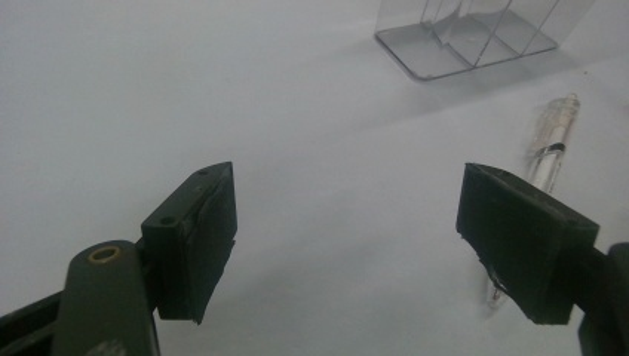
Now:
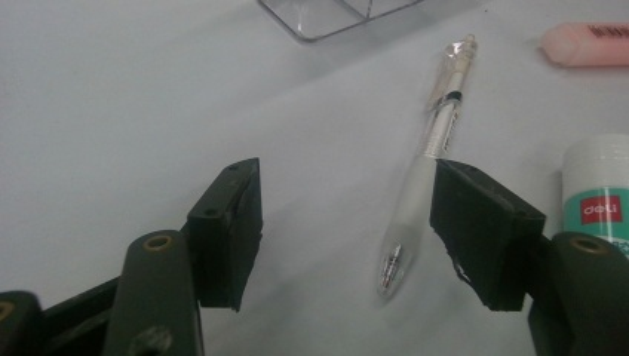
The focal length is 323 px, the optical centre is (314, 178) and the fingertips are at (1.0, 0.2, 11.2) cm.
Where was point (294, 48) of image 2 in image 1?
[407, 84]
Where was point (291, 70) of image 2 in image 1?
[402, 104]
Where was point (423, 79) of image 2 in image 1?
[524, 127]
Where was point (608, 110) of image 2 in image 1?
out of view
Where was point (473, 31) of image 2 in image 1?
[575, 91]
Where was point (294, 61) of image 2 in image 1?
[406, 96]
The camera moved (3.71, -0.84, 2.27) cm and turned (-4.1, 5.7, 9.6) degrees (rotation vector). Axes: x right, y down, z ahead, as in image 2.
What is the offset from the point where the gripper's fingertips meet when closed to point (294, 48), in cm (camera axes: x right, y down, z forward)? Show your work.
Match in image 1: (407, 84)
Lens distortion: small
Corrected for the turn = (407, 84) rotated by (4.1, -5.7, -9.6) degrees = (356, 49)
Parallax in x = 356 − 294 = 62 px
Pixels from centre = 356 − 314 = 42 px
Depth = (focal length × move right − pixels from centre × move ahead) ÷ parallax = (323 × 3.71 − 42 × 2.27) ÷ 62 = (1198.33 − 95.34) ÷ 62 = 1102.99 ÷ 62 = 17.8 cm
Right of the camera = (x − centre x) × depth ÷ focal length = (294 − 314) × 17.8 ÷ 323 = -1.1 cm
Down from the camera = (y − centre y) × depth ÷ focal length = (48 − 178) × 17.8 ÷ 323 = -7.2 cm
Offset = (right, down, depth) − fingertips = (-1.1, -7.2, 17.8) − (1.0, 0.2, 11.2) = (-2.1, -7.4, 6.6) cm
Between the fingers? no
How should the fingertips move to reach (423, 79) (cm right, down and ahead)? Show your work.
Match in image 1: (524, 127)
Lens distortion: small
Corrected for the turn = (524, 127) rotated by (4.1, -5.7, -9.6) degrees = (472, 76)
Parallax in x = 472 − 423 = 49 px
Pixels from centre = 472 − 314 = 158 px
Depth = (focal length × move right − pixels from centre × move ahead) ÷ parallax = (323 × 3.71 − 158 × 2.27) ÷ 49 = (1198.33 − 358.66) ÷ 49 = 839.67 ÷ 49 = 17.1 cm
Right of the camera = (x − centre x) × depth ÷ focal length = (423 − 314) × 17.1 ÷ 323 = 5.8 cm
Down from the camera = (y − centre y) × depth ÷ focal length = (79 − 178) × 17.1 ÷ 323 = -5.2 cm
Offset = (right, down, depth) − fingertips = (5.8, -5.2, 17.1) − (1.0, 0.2, 11.2) = (4.8, -5.4, 5.9) cm
Between the fingers? no
